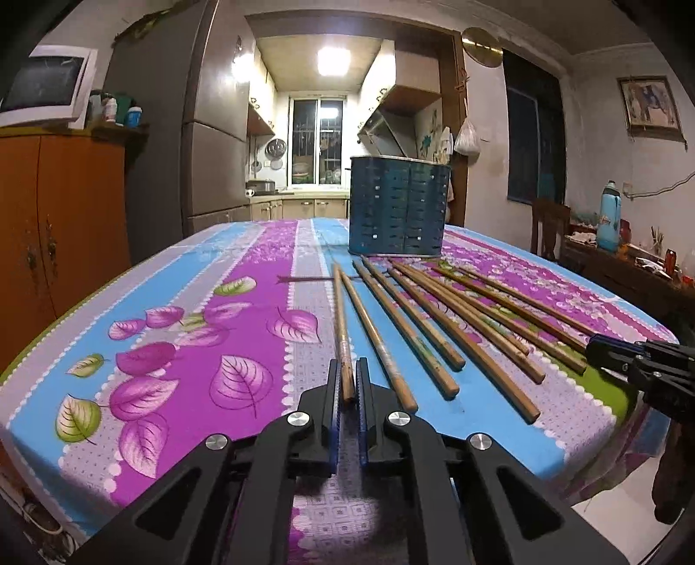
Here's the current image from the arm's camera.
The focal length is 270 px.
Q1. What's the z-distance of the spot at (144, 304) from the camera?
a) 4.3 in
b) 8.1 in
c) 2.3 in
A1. b

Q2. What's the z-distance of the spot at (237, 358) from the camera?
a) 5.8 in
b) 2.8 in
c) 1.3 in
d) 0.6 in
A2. a

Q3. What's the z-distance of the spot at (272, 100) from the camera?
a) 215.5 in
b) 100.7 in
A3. b

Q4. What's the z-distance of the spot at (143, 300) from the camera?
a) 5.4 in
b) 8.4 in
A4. b

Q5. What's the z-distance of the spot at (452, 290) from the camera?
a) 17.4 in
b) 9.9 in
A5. b

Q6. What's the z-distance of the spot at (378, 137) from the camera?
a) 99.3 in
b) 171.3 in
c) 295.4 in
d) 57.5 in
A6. a

